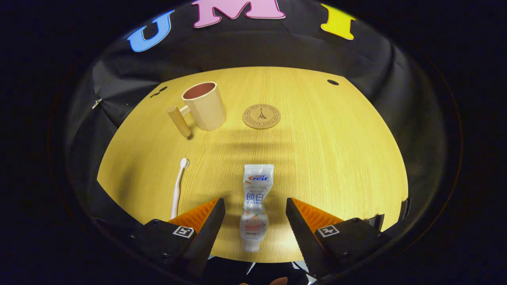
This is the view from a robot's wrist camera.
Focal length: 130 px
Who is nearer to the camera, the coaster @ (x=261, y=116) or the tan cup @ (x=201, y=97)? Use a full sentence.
In the depth comparison of the coaster @ (x=261, y=116) and the tan cup @ (x=201, y=97), the closer one is the tan cup.

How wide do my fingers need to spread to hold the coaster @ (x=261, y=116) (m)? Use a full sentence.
A grasp on the coaster @ (x=261, y=116) requires a jaw opening of about 0.093 meters.

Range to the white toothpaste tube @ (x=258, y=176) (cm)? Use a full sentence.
The z-distance from the camera to the white toothpaste tube @ (x=258, y=176) is 18.9 centimeters.

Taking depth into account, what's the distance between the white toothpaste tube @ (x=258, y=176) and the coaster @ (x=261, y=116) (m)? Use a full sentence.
In the real scene, the white toothpaste tube @ (x=258, y=176) and the coaster @ (x=261, y=116) are separated by 0.182 meters, point to point.

